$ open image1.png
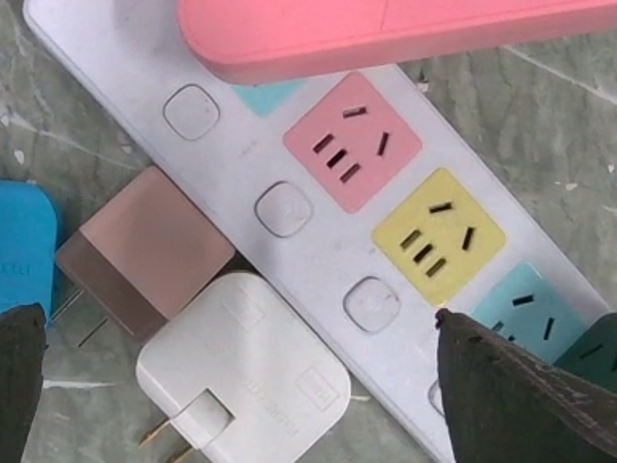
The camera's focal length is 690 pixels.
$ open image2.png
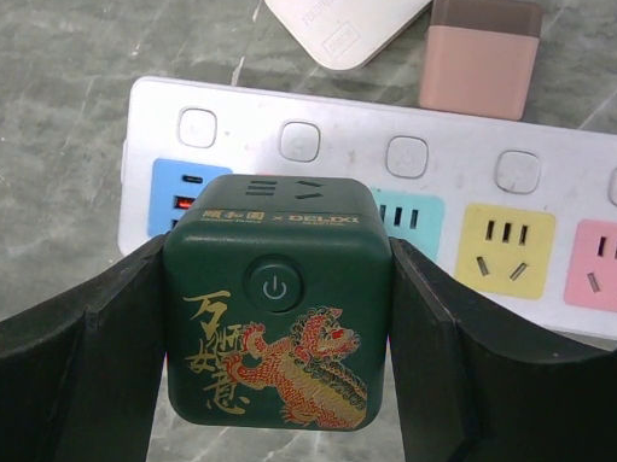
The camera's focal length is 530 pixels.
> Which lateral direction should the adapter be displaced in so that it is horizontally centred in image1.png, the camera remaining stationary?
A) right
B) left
A
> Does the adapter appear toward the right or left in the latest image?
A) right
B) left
A
